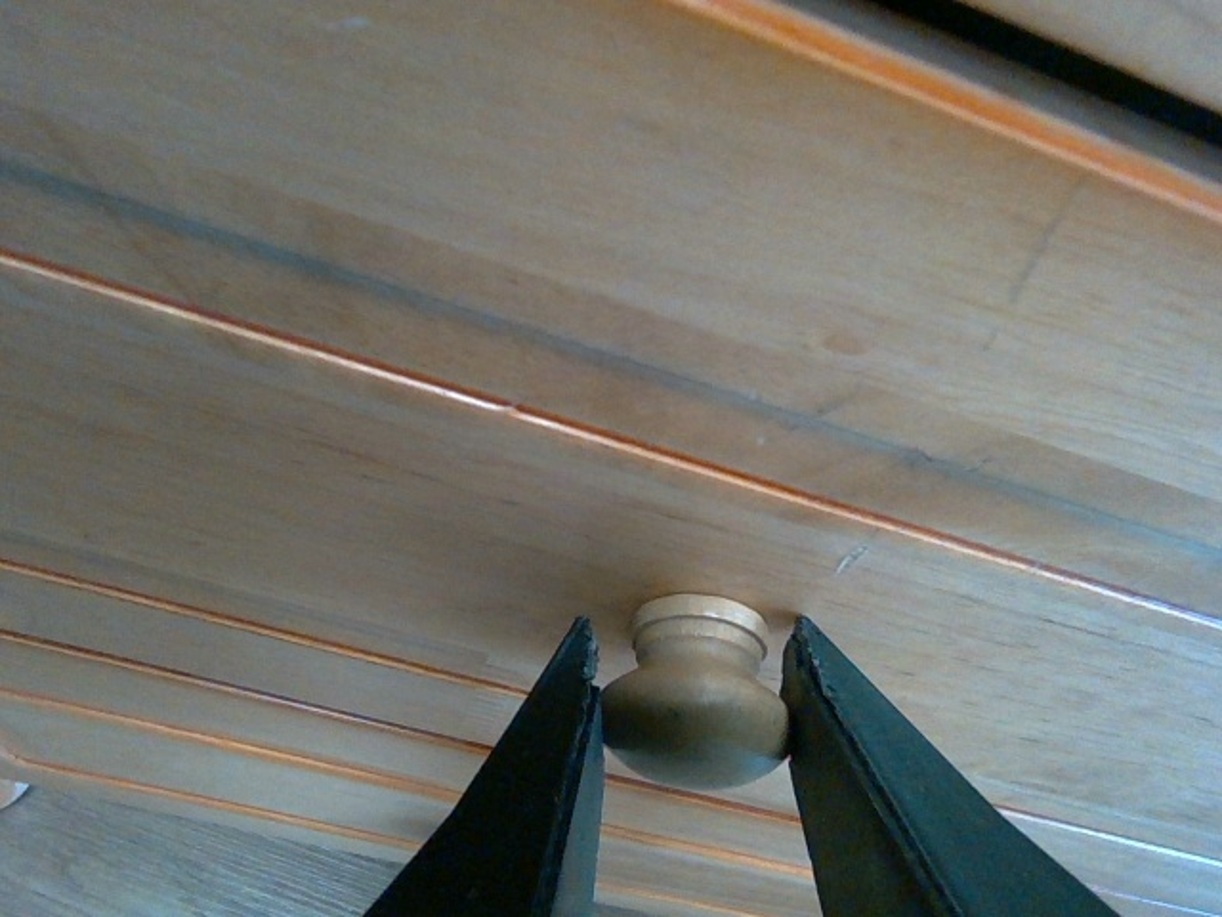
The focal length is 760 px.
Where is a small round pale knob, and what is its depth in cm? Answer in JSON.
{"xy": [690, 721], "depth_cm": 8.4}
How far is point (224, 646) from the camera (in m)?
0.128
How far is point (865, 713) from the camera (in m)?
0.078
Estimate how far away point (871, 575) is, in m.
0.087
